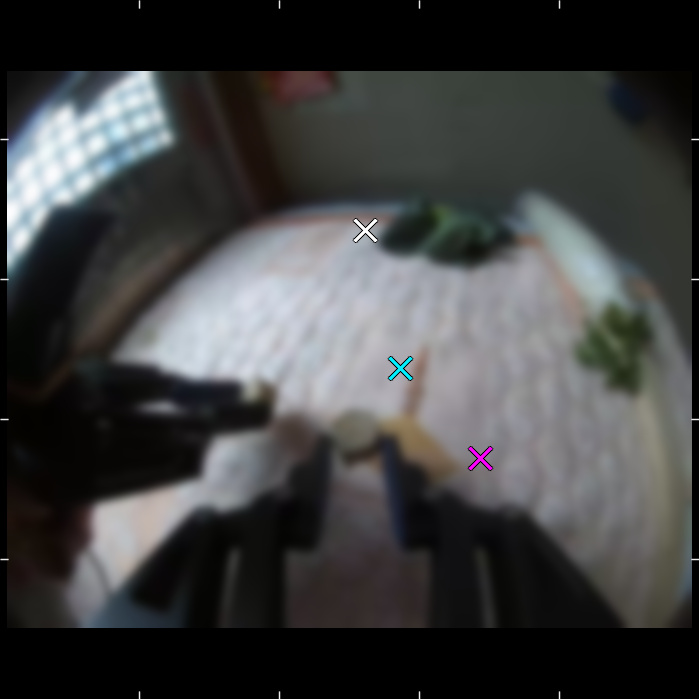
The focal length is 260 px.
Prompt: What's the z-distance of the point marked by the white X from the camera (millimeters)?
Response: 342

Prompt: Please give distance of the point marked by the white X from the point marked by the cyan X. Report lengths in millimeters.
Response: 254

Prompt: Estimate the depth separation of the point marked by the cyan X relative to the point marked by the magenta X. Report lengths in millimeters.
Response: 52

